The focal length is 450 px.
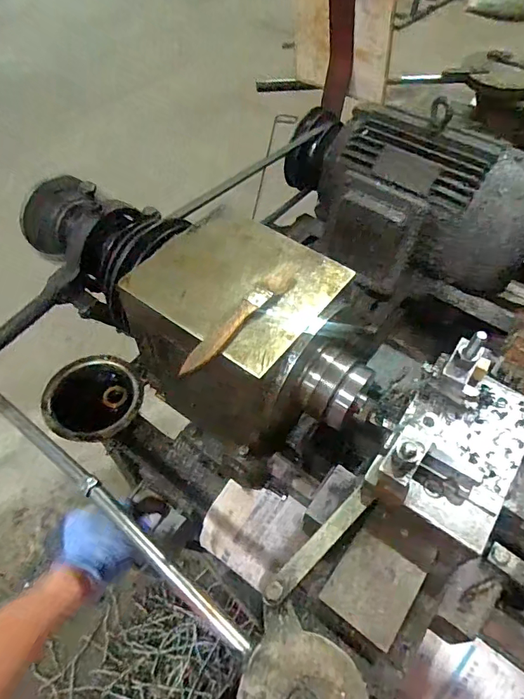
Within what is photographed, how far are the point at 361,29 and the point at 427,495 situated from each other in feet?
2.459

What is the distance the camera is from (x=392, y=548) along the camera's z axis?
0.423 meters

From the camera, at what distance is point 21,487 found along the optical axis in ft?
4.406

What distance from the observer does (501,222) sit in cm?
55.9

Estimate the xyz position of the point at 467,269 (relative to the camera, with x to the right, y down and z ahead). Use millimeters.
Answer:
(276, -107, 605)

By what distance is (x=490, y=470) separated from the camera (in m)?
0.425

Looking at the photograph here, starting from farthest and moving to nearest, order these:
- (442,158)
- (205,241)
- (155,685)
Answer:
1. (155,685)
2. (442,158)
3. (205,241)

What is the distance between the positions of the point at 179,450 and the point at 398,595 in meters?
0.352

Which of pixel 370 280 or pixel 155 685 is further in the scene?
pixel 155 685

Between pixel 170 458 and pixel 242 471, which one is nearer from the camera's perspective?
pixel 242 471

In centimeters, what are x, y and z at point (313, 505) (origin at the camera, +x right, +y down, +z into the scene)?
(5.2, 16.0, 46.3)

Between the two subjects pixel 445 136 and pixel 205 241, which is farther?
pixel 445 136

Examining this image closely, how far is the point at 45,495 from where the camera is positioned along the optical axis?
4.410 feet

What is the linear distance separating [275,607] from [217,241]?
345 millimetres

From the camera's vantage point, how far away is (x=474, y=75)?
1088mm

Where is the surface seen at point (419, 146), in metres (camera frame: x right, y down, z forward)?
(0.209, -0.271, 0.602)

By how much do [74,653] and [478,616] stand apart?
1.067 metres

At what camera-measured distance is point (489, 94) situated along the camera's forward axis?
1.092m

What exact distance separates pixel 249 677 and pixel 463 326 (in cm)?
104.4

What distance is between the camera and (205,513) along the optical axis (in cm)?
61.4

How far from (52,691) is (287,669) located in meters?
1.019

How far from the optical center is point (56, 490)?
53.26 inches

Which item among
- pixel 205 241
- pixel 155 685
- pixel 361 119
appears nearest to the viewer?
pixel 205 241
